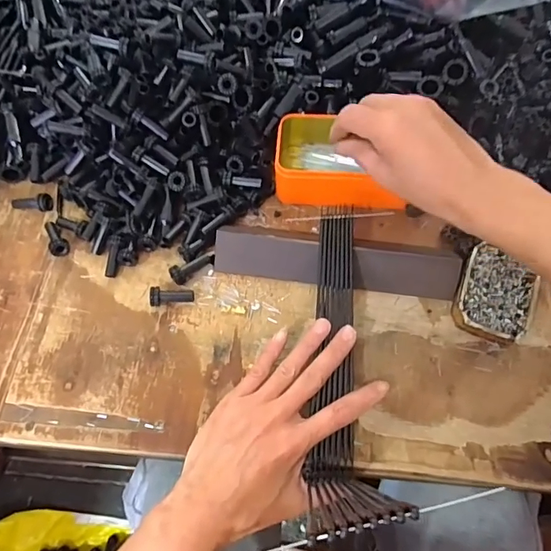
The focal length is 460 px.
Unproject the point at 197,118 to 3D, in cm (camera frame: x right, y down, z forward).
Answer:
(-7.4, -15.0, 44.1)

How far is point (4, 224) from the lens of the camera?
1.504 ft

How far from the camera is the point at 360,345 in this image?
39.8cm

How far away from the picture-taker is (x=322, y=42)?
489mm

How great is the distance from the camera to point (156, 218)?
44.5 centimetres

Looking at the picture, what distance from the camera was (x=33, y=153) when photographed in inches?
18.19

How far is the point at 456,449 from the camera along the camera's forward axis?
356 mm

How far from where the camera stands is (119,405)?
14.95 inches

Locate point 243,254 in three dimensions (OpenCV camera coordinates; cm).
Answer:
(-2.9, -1.9, 42.4)

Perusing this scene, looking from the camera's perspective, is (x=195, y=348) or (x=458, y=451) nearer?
(x=458, y=451)

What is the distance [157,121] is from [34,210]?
0.152 meters

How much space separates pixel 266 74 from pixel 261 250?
183 millimetres

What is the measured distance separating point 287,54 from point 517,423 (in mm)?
408

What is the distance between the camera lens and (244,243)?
421mm

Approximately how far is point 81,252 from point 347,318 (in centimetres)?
26.0

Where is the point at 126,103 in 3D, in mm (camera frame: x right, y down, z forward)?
(-144, -165, 448)

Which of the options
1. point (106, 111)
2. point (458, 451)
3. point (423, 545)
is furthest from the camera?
point (106, 111)

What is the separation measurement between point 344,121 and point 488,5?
239 millimetres

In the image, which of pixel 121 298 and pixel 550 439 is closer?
pixel 550 439

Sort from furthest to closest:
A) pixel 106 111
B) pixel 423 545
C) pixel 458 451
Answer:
1. pixel 106 111
2. pixel 423 545
3. pixel 458 451

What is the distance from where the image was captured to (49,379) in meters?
0.391

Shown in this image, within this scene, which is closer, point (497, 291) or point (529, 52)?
point (497, 291)

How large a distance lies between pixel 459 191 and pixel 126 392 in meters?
0.305
